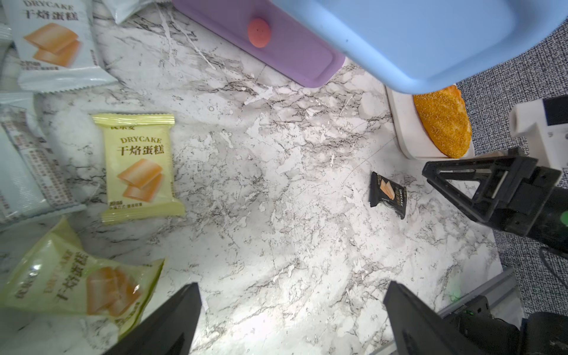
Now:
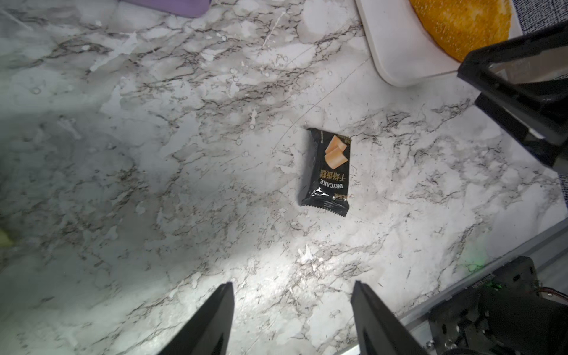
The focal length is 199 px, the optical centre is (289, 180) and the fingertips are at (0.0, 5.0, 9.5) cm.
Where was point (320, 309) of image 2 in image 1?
[365, 312]
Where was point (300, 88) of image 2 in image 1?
[358, 146]
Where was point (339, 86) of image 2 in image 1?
[379, 151]
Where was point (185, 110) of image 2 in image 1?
[295, 144]
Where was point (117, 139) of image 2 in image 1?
[253, 154]
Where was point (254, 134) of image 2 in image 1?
[332, 170]
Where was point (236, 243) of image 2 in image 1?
[317, 247]
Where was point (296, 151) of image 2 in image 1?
[355, 188]
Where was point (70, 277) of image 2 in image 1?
[212, 250]
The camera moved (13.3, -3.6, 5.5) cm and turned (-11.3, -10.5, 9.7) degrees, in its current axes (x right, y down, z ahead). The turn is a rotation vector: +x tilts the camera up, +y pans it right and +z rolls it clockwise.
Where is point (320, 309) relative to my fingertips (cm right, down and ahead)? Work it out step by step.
In image 1: (365, 312)
Lens distortion: small
Without the rotation = (365, 312) rotated by (11.3, 10.5, -9.7) degrees = (419, 254)
Shift in x = 419 − 320 = 99 px
Pixels from centre = 419 − 289 = 130 px
Depth = (focal length × move right − pixels from centre × move ahead) ÷ shift = (199 × 13.3 − 130 × 5.5) ÷ 99 = (2646.7 − 715) ÷ 99 = 1931.7 ÷ 99 = 19.5 cm
Right of the camera ≈ 3.0 cm
Down from the camera ≈ 11.8 cm
From the fingertips = (right, down, depth) − fingertips = (3.0, 11.8, 19.5) − (0.0, 5.0, 9.5) = (3.0, 6.8, 10.0) cm
Between the fingers? no
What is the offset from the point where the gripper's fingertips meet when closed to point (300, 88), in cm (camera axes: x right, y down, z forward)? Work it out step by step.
In image 1: (358, 146)
Lens distortion: small
Without the rotation = (358, 146) rotated by (11.3, 10.5, -9.7) degrees = (397, 82)
Shift in x = 397 − 300 = 97 px
Pixels from centre = 397 − 289 = 108 px
Depth = (focal length × move right − pixels from centre × move ahead) ÷ shift = (199 × 13.3 − 108 × 5.5) ÷ 97 = (2646.7 − 594) ÷ 97 = 2052.7 ÷ 97 = 21.2 cm
Right of the camera ≈ 1.1 cm
Down from the camera ≈ -9.3 cm
From the fingertips = (right, down, depth) − fingertips = (1.1, -9.3, 21.2) − (0.0, 5.0, 9.5) = (1.1, -14.3, 11.7) cm
Between the fingers? no
